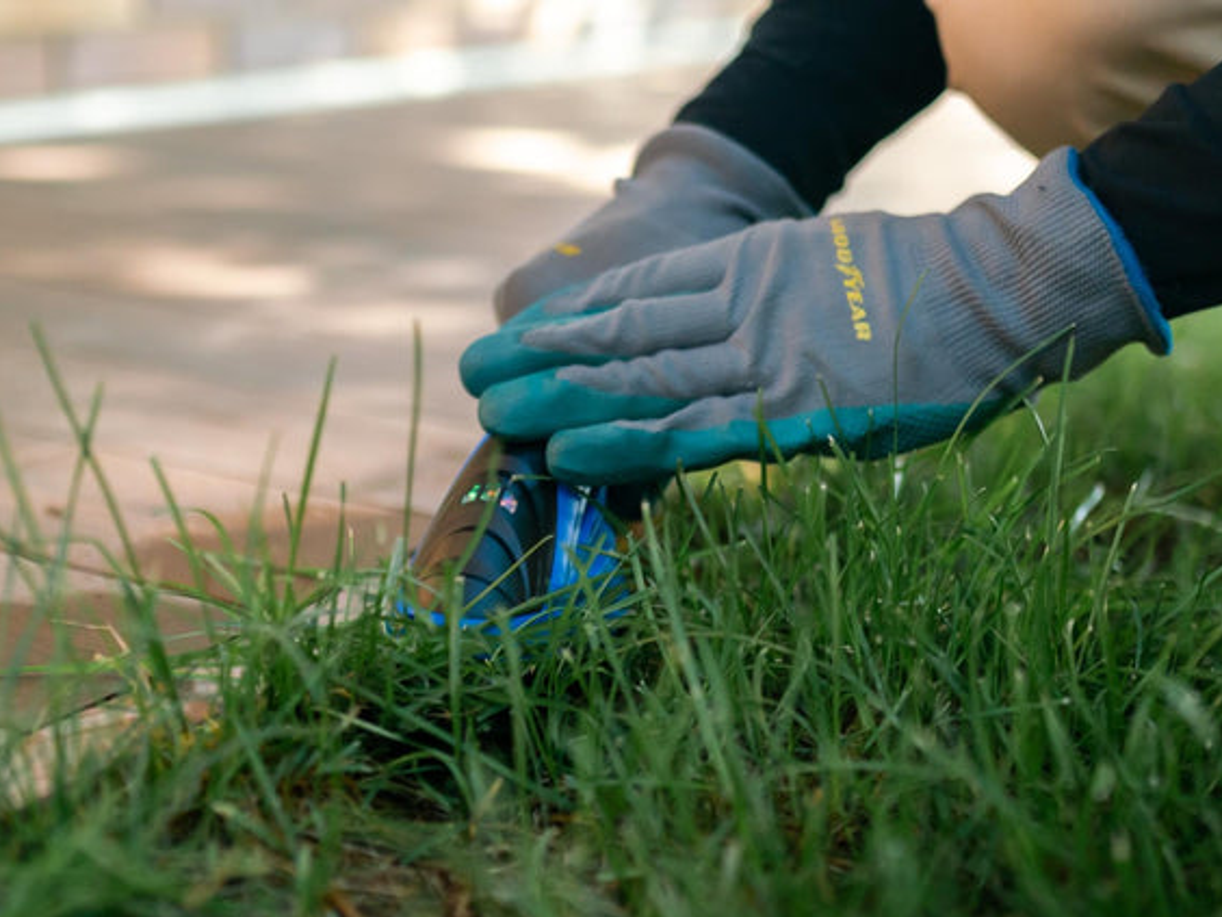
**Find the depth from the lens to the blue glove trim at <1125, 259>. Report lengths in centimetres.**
76.9 centimetres

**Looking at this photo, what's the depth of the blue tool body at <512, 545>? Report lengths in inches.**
30.0 inches

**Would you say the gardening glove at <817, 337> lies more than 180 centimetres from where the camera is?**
no

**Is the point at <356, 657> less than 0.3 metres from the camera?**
no

